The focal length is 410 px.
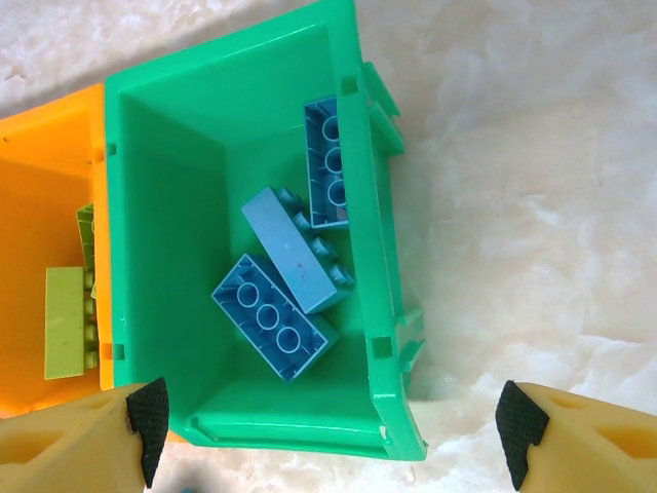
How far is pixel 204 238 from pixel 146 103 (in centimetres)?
7.4

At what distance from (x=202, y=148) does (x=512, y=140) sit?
165mm

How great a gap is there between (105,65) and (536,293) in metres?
0.325

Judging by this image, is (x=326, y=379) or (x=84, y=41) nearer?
(x=326, y=379)

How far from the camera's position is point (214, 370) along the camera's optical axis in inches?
8.52

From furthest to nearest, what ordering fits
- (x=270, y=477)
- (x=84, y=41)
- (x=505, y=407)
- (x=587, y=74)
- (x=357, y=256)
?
1. (x=84, y=41)
2. (x=270, y=477)
3. (x=587, y=74)
4. (x=357, y=256)
5. (x=505, y=407)

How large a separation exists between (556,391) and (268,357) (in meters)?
0.145

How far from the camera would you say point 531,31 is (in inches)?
7.52

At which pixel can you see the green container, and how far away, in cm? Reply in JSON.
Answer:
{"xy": [155, 205], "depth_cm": 19.1}

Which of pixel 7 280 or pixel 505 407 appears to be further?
pixel 7 280

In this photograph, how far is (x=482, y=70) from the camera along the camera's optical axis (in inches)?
7.81

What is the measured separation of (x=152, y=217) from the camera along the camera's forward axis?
18.8 centimetres

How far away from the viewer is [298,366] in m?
0.204

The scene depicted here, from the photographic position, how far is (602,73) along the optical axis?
7.06 inches

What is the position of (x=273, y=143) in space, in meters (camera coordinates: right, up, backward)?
(-0.032, 0.063, -0.237)

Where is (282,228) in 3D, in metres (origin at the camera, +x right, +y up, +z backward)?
(-0.022, 0.011, -0.195)

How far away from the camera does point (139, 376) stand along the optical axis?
0.170 metres

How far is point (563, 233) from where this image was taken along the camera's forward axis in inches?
7.16
